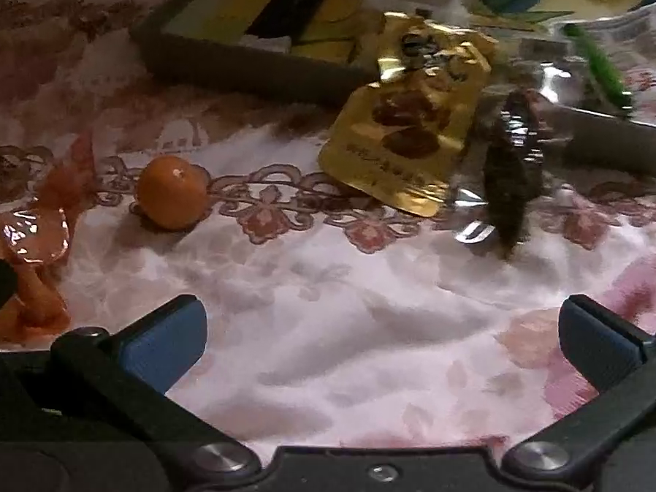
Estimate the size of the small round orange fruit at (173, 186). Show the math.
Physical size ≈ 3.5 cm
Opposite edges: (173, 154), (173, 232)
Size in the image = 232 − 154 = 78 px
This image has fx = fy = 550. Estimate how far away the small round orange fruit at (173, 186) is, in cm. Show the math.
Depth = focal length × physical size ÷ size in the image = 550 × 3.5 ÷ 78 = 24.7 cm
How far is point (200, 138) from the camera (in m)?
0.29
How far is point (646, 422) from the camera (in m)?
0.06
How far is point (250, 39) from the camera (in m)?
0.35
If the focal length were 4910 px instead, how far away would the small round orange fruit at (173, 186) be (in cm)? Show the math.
Depth = focal length × physical size ÷ size in the image = 4910 × 3.5 ÷ 78 = 220.3 cm
